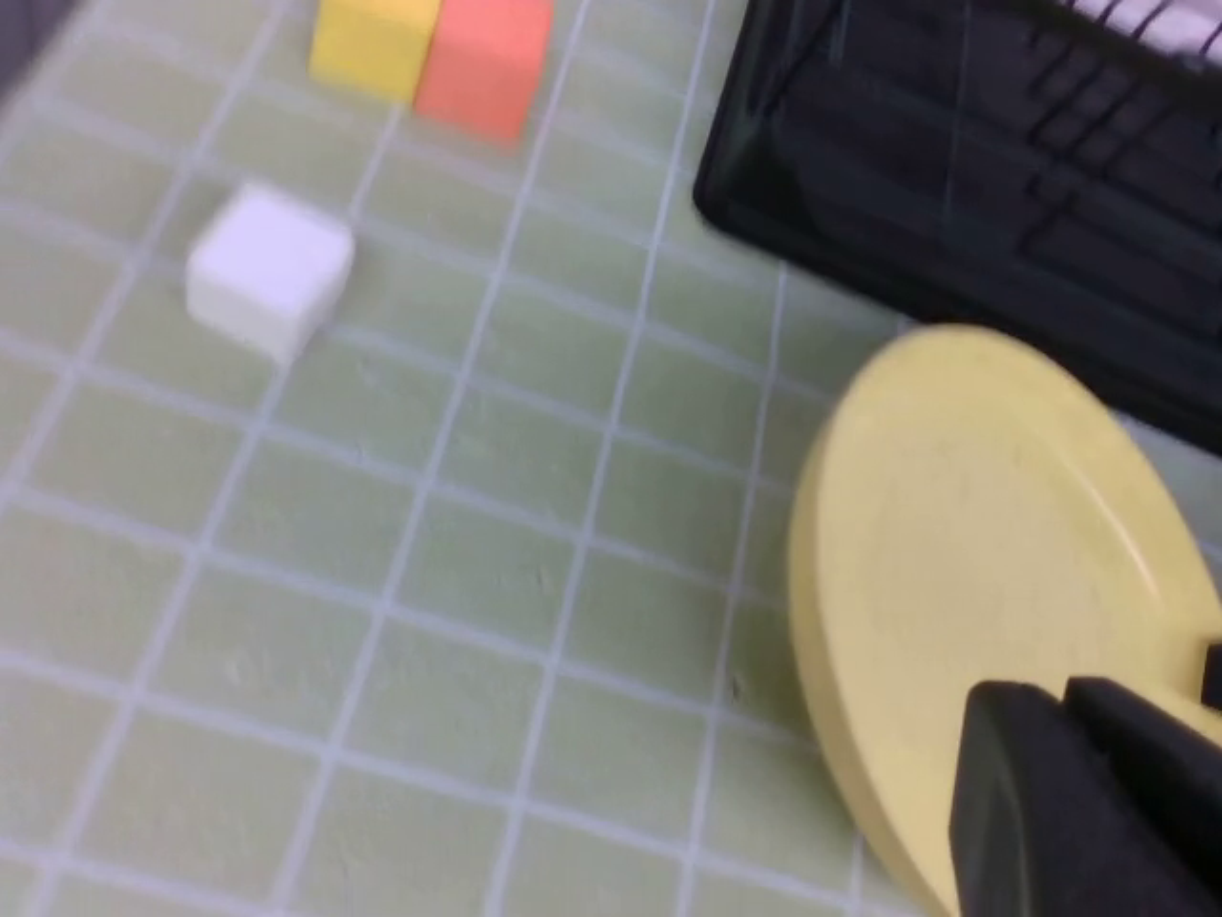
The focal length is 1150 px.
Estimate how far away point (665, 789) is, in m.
0.311
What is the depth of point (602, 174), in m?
0.417
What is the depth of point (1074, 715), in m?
0.101
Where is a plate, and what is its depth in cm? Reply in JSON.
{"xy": [993, 575], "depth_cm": 34.8}
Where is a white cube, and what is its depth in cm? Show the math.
Location: (270, 268)
Endpoints: (227, 336), (304, 204)
Size in the image = sqrt((304 - 227)^2 + (336 - 204)^2) = 153 px
True size: about 4.4 cm
Distance from the camera = focal length * true size / size in the image = 1150 * 4.4 / 153 = 33.1 cm
